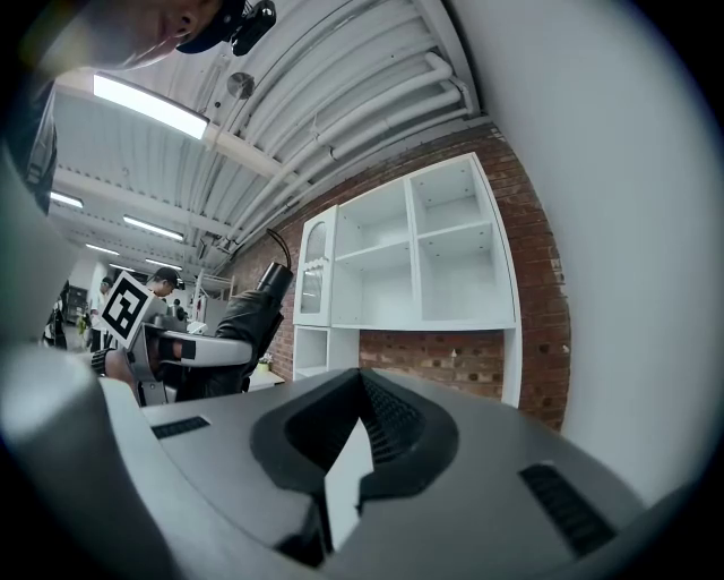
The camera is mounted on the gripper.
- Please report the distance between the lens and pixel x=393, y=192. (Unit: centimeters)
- about 74.6 centimetres
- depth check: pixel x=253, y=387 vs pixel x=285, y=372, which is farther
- pixel x=285, y=372
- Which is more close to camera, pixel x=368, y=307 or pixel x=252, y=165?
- pixel x=368, y=307
